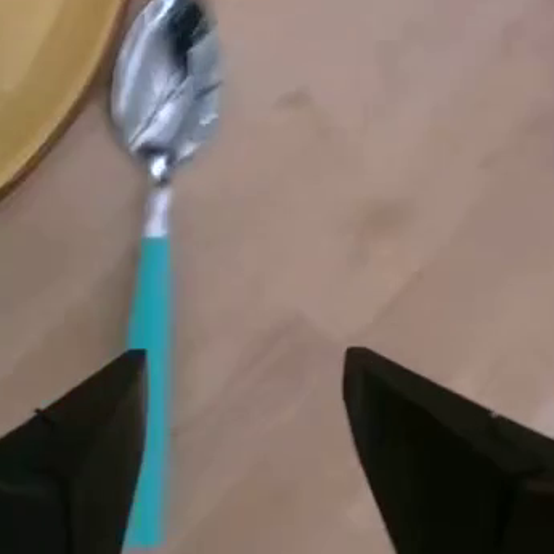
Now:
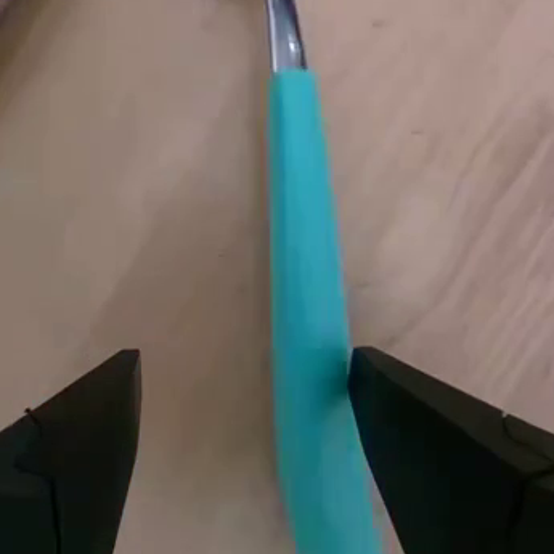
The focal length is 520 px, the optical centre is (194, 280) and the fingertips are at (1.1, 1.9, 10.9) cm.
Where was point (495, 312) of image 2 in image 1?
[239, 428]
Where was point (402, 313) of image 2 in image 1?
[186, 418]
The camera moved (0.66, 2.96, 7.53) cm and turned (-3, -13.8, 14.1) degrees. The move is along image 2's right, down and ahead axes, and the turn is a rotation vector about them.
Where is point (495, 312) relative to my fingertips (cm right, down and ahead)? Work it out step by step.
In image 1: (239, 428)
Lens distortion: small
With the camera's turn undone = (239, 428) rotated by (3, 13.8, -14.1) degrees = (402, 375)
Disparity in x = 402 − 495 = -93 px
Pixels from centre = 402 − 194 = 208 px
Depth = (focal length × move right − pixels from centre × move ahead) / disparity = (520 × 0.66 − 208 × 7.53) / (-93) = (343.2 − 1566.24) / (-93) = -1223.04 / (-93) = 13.2 cm
Right of the camera = (x − centre x) × depth / focal length = (495 − 194) × 13.2 / 520 = 7.6 cm
Down from the camera = (y − centre y) × depth / focal length = (312 − 280) × 13.2 / 520 = 0.8 cm
Offset = (right, down, depth) − fingertips = (7.6, 0.8, 13.2) − (1.1, 1.9, 10.9) = (6.5, -1.1, 2.3) cm
Would the fingertips close on that exact spot? no
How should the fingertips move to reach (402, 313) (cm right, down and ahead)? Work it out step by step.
In image 1: (186, 418)
Lens distortion: small
With the camera's turn undone = (186, 418) rotated by (3, 13.8, -14.1) degrees = (343, 376)
Disparity in y = 376 − 313 = 63 px
Pixels from centre = 376 − 280 = 96 px
Depth = (focal length × move down − pixels from centre × move ahead) / disparity = (520 × 2.96 − 96 × 7.53) / 63 = (1539.2 − 722.88) / 63 = 816.32 / 63 = 13.0 cm
Right of the camera = (x − centre x) × depth / focal length = (402 − 194) × 13.0 / 520 = 5.2 cm
Down from the camera = (y − centre y) × depth / focal length = (313 − 280) × 13.0 / 520 = 0.8 cm
Offset = (right, down, depth) − fingertips = (5.2, 0.8, 13.0) − (1.1, 1.9, 10.9) = (4.1, -1.1, 2.1) cm
Would the fingertips close on that exact spot? no
